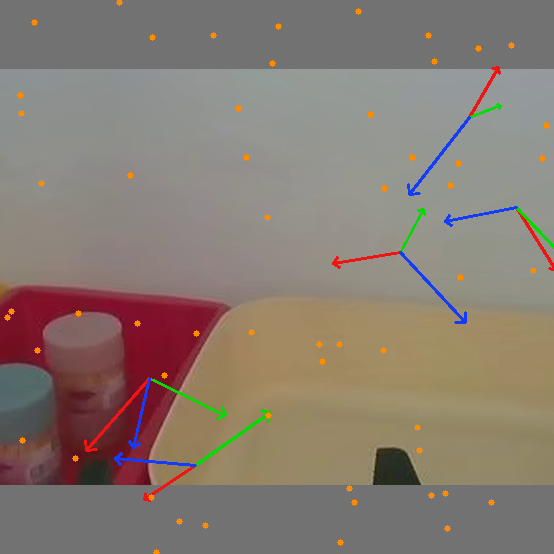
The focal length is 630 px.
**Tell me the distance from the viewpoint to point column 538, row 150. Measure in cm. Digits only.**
46.8

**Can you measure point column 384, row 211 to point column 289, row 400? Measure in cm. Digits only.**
16.2

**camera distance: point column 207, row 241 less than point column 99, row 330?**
No

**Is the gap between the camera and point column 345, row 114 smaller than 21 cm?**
No

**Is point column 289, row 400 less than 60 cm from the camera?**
Yes

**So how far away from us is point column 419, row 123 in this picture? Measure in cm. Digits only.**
47.3

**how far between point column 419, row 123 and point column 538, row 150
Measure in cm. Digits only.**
8.5

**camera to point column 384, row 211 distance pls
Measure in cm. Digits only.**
49.7

